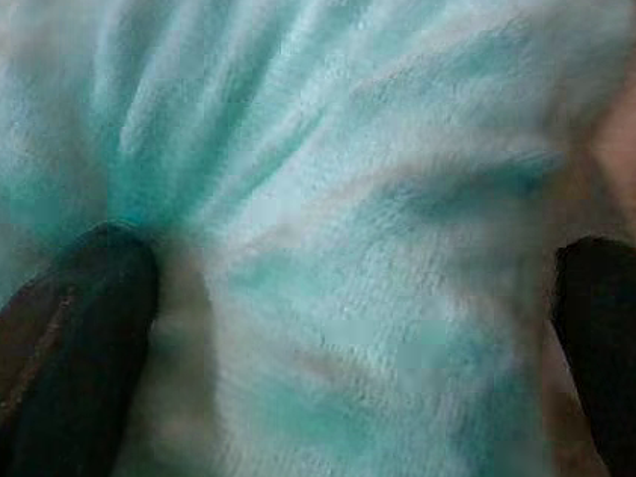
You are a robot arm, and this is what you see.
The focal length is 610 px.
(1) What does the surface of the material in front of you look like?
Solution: It looks soft and fuzzy, with creases and folds running across it.
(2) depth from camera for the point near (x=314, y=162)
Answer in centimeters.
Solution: 8.6
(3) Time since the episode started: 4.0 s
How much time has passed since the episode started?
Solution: 4.0 s
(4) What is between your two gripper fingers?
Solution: A piece of soft, fuzzy fabric is between them.
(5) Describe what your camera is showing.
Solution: A close-up of soft, wrinkled pale teal and whitish fabric, with two dark gripper fingers at the lower left and right edges.
